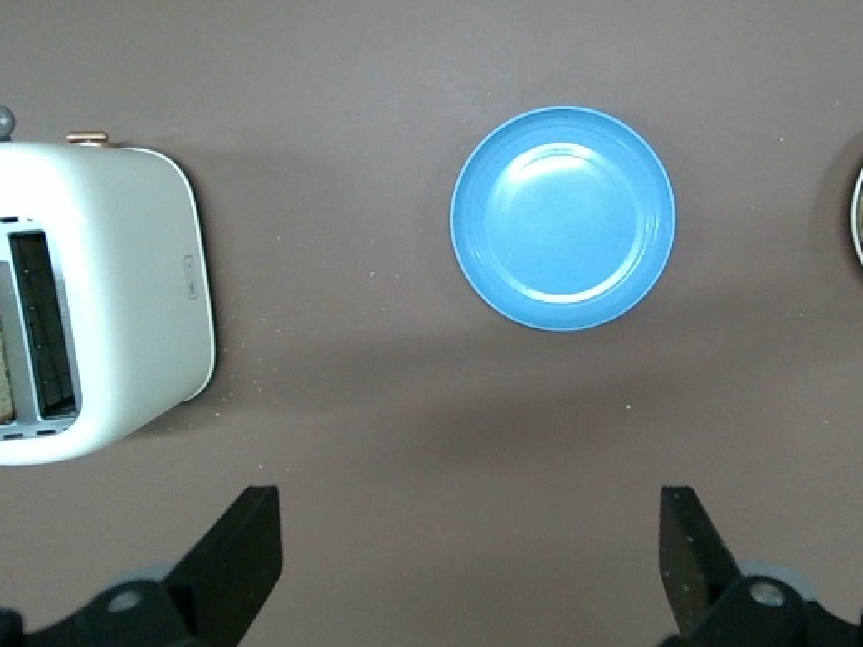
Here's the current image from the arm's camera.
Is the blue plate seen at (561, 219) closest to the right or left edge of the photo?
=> right
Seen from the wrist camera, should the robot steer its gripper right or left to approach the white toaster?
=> left
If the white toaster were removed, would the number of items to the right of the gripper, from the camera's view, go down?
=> no
